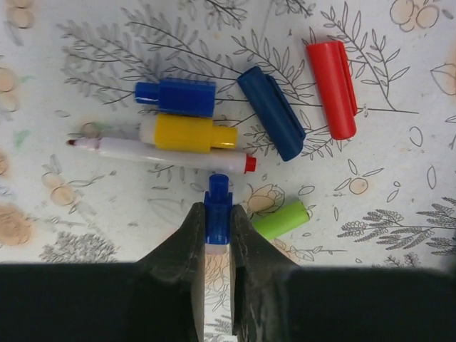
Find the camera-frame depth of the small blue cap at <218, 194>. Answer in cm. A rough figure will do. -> ~14 cm
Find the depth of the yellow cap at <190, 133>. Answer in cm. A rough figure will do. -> ~13 cm
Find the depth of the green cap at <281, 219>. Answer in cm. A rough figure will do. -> ~15 cm
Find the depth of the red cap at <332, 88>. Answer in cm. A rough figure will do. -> ~12 cm
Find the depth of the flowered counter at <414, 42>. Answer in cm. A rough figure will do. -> ~12 cm
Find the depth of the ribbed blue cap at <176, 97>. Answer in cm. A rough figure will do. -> ~13 cm
